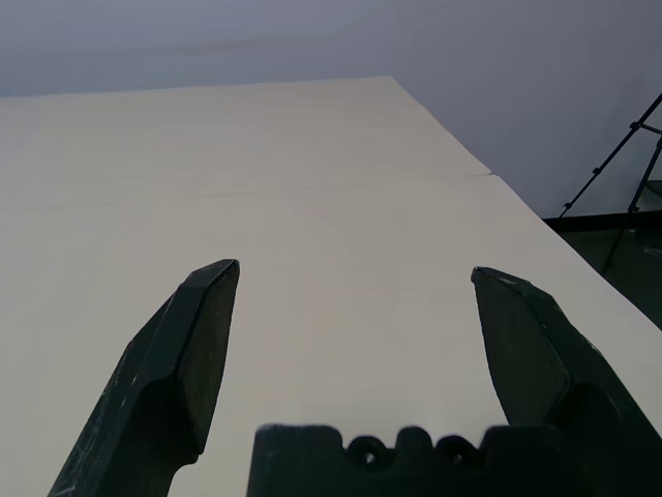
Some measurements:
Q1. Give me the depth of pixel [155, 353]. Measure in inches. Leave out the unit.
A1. 3

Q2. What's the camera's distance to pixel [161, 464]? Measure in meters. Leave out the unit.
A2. 0.07

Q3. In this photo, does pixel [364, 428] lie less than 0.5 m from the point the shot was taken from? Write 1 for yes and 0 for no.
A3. 1

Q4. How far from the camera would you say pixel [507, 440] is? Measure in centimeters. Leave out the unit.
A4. 6

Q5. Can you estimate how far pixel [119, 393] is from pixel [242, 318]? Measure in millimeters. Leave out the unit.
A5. 232

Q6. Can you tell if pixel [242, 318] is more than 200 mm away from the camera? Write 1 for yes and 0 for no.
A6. 1

